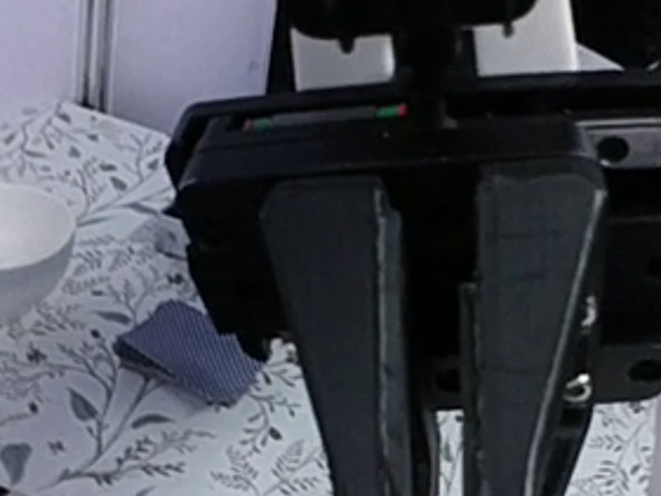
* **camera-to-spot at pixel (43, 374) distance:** 50 centimetres
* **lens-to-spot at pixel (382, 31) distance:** 10 centimetres
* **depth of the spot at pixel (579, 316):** 11 centimetres
